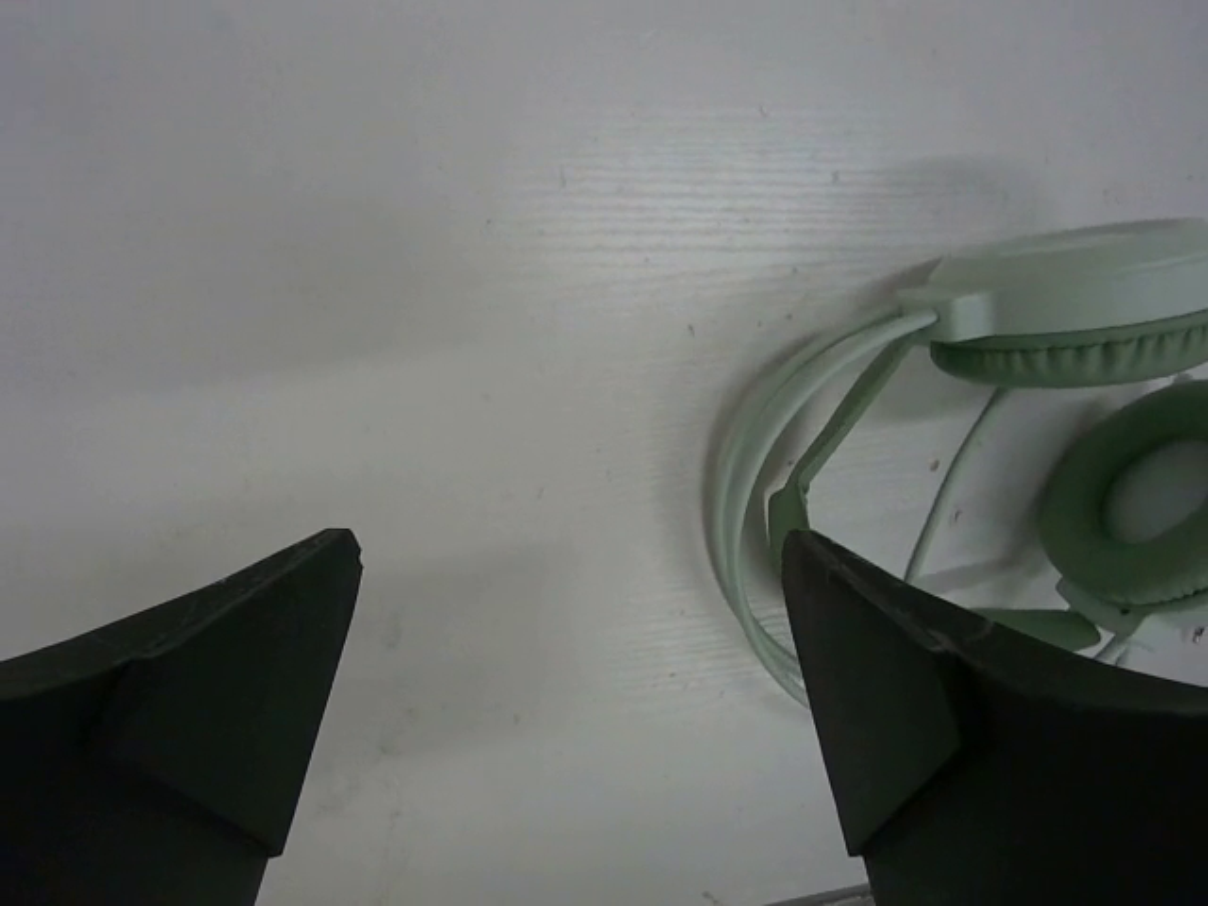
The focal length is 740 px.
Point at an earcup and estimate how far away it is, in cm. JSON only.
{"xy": [1152, 350], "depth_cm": 23.8}
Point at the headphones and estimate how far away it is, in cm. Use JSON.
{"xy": [1101, 306], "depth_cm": 23.6}
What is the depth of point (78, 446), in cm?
27.4
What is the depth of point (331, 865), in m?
0.32
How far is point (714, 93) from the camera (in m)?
0.29
